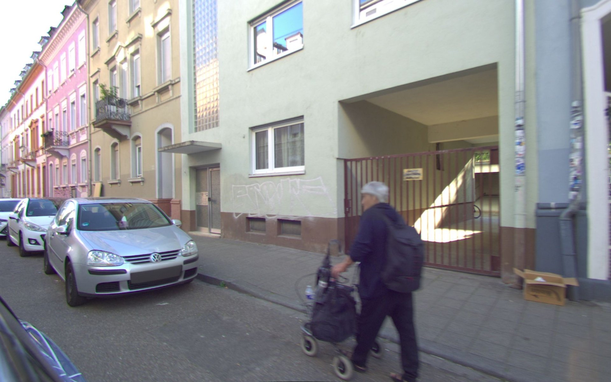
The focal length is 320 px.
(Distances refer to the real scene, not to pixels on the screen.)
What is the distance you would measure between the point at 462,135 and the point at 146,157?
11.5m

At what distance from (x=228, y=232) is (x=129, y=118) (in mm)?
8169

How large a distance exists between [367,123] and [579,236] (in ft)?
14.5

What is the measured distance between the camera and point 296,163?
7828 millimetres

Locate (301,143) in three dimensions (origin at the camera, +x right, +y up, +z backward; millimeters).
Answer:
(17, 1101, -7719)

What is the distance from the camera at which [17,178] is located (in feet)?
121

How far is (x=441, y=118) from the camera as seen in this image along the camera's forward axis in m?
9.53

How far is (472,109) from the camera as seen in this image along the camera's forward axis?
27.8 feet

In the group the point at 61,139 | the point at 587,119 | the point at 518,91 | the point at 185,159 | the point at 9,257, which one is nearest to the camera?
the point at 587,119

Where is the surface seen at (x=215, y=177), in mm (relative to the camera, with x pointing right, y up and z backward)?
(-2611, 369, -9781)

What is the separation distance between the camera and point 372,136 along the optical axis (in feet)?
24.6

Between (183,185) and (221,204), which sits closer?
(221,204)

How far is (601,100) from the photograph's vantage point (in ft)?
12.8

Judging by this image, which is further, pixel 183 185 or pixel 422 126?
pixel 183 185

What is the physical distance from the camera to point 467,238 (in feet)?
27.5

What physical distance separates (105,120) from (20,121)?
3033 centimetres

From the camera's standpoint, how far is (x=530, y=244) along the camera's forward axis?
430 centimetres

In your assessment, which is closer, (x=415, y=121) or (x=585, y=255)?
(x=585, y=255)

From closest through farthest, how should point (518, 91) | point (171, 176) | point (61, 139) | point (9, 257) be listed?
1. point (518, 91)
2. point (9, 257)
3. point (171, 176)
4. point (61, 139)

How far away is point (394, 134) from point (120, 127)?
11.4m

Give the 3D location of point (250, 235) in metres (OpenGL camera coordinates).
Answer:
(-1.33, -1.16, -8.37)

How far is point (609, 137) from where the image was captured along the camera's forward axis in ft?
12.6

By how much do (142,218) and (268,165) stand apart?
10.8 ft
